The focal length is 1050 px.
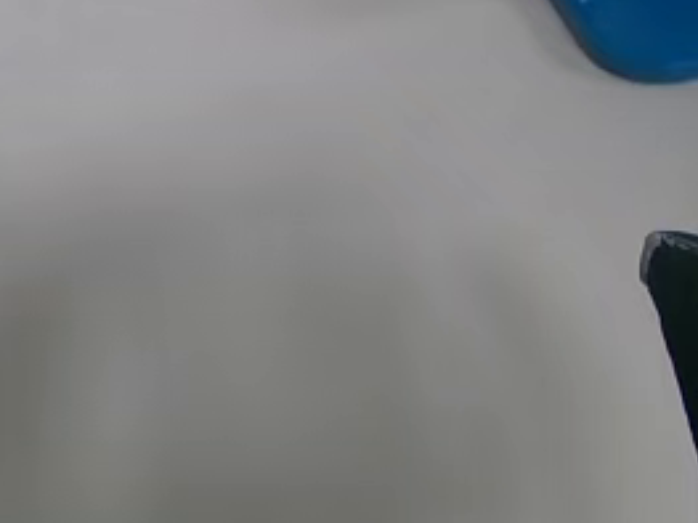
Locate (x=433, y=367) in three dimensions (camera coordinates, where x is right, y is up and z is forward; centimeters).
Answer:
(1.2, -1.6, 16.6)

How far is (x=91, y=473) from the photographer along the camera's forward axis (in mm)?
160

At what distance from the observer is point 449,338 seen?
170 mm

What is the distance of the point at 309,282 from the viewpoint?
18.2 centimetres

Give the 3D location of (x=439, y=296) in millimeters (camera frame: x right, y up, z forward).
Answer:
(14, -5, 177)

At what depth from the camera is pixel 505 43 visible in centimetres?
21.1

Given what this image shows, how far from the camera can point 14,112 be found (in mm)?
215

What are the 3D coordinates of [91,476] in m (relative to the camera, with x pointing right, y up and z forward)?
(-0.039, -0.033, 0.159)

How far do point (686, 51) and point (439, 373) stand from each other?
0.272 feet

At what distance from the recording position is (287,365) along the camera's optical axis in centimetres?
17.1

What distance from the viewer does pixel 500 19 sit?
0.702ft

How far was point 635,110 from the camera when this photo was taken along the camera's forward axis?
200 millimetres

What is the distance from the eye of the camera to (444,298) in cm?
17.6
